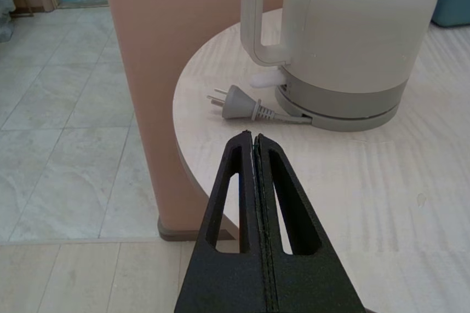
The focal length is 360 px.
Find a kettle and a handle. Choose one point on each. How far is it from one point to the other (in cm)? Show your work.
Kettle: at (360, 3), depth ≈ 30.7 cm
Handle: at (268, 55), depth ≈ 36.6 cm
Gap across the image ≈ 7.8 cm
Depth gap = 36.6 - 30.7 = 5.9 cm
Distance = √(gap across the image² + depth gap²) = √(7.8² + 5.9²) = 9.8 cm
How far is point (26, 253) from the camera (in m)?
1.185
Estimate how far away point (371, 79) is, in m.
0.349
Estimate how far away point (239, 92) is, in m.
0.390
